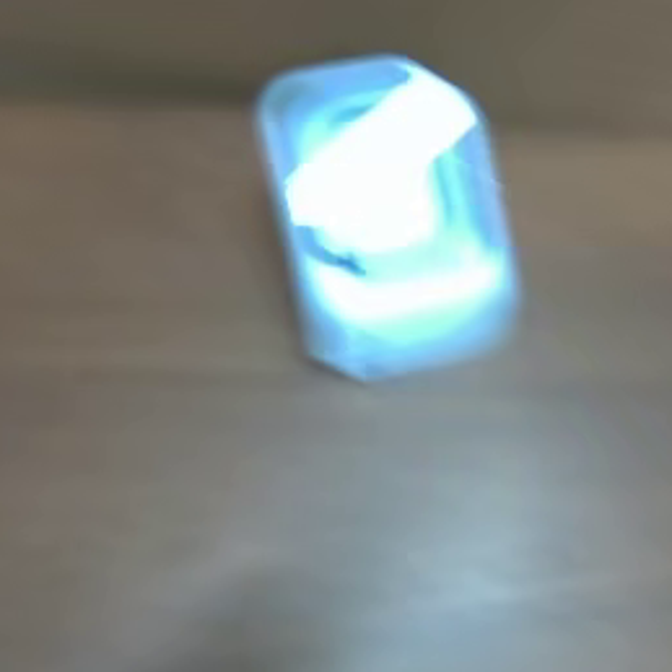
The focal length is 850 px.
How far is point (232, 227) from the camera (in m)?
0.46
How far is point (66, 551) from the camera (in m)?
0.41
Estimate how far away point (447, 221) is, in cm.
39.4
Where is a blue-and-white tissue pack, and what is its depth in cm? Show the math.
Location: (369, 125)
Edges: (357, 61), (424, 368)
Size in the image = sqrt((424 - 357)**2 + (368 - 61)**2) = 314 px
Physical size ~ 15.1 cm
Depth = focal length * physical size / size in the image = 850 * 15.1 / 314 = 40.9 cm
